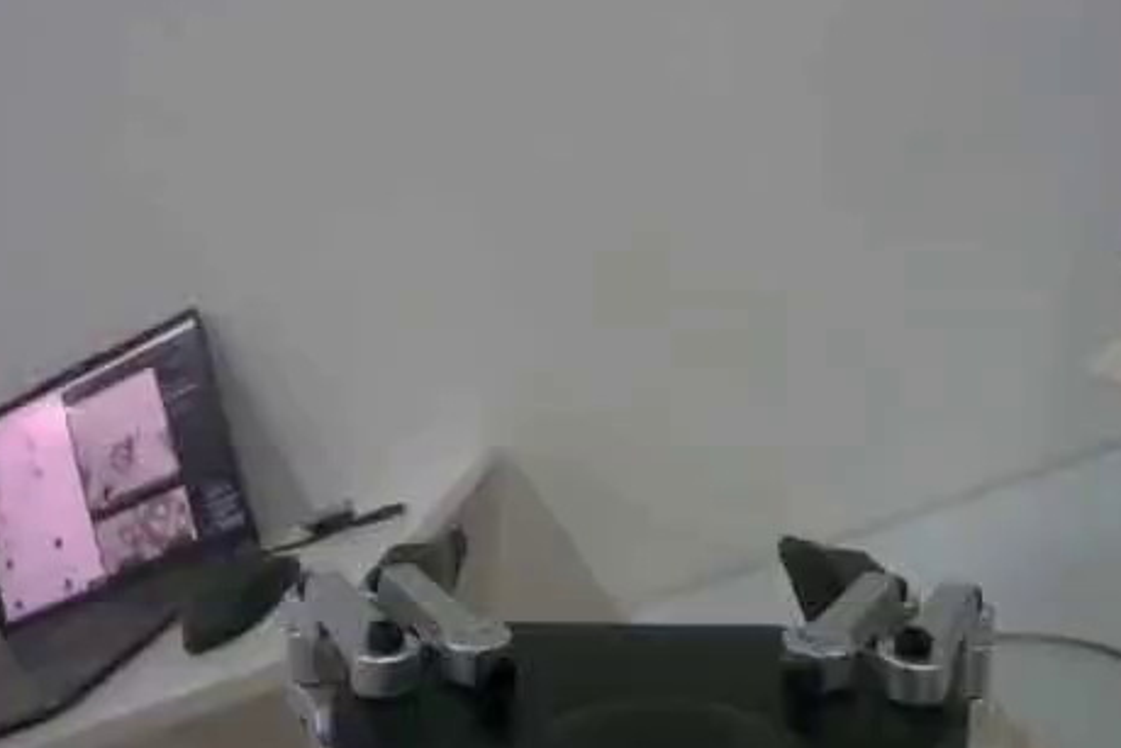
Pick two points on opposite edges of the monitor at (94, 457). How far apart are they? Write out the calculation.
True span ≈ 23.9 cm
Edge pixels: (64, 372), (136, 572)
Span in pixels = √((136 - 64)² + (572 - 372)²) = 213 px
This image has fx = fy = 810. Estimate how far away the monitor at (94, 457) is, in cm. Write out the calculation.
Distance = focal length · true span / span in pixels = 810 · 23.9 / 213 = 90.9 cm
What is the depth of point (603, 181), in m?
0.72
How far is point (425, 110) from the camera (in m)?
0.74
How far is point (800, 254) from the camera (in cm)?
69.7
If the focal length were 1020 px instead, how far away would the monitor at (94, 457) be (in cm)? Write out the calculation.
Distance = focal length · true span / span in pixels = 1020 · 23.9 / 213 = 114.5 cm
